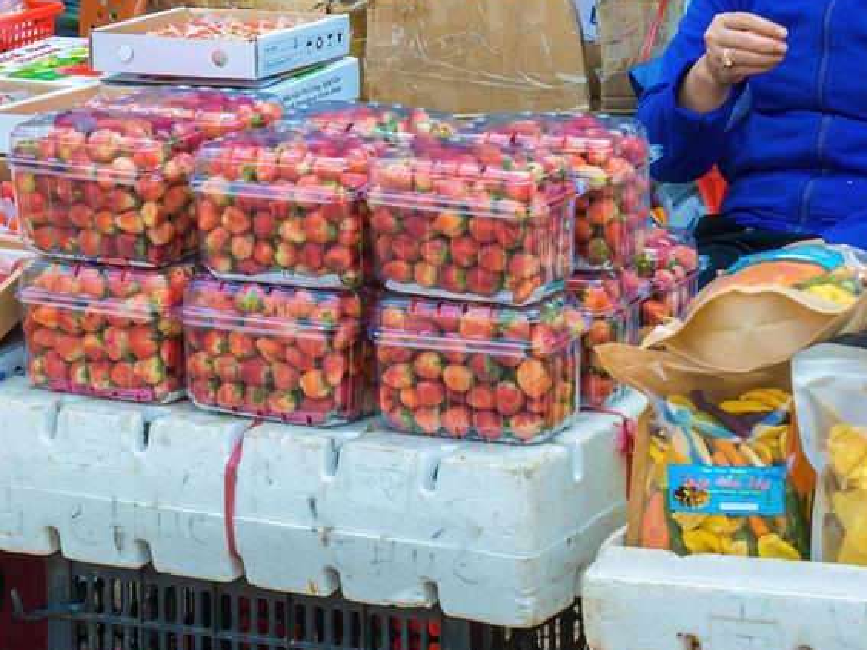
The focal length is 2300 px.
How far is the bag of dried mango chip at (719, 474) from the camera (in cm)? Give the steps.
Edge pixels: (630, 474), (811, 474)
Actual size: about 21.2 cm
Size in pixels = 811 - 630 = 181 px
Distance = focal length * actual size / size in pixels = 2300 * 21.2 / 181 = 269.4 cm
